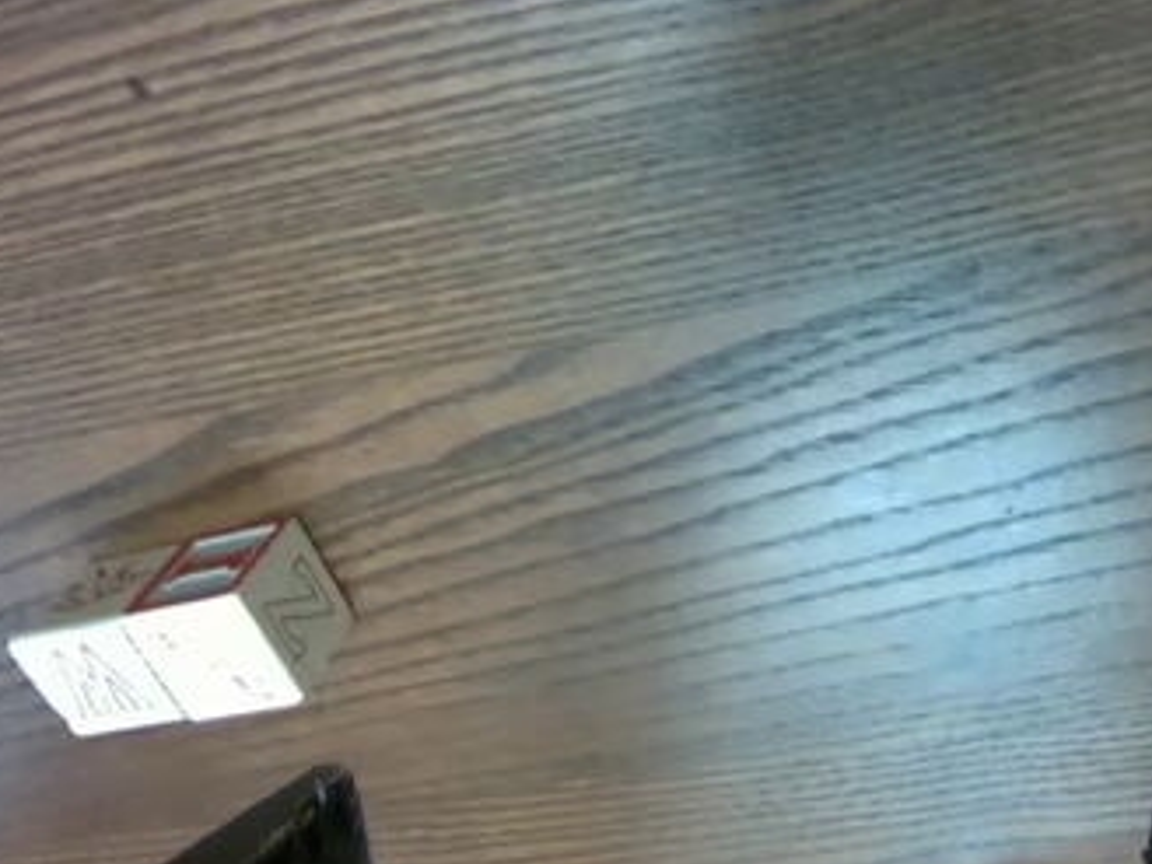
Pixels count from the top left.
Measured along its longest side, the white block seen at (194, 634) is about 6.8 centimeters.
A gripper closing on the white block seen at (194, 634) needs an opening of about 3.9 centimeters.
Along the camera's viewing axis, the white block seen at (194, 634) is 23.7 centimeters out.
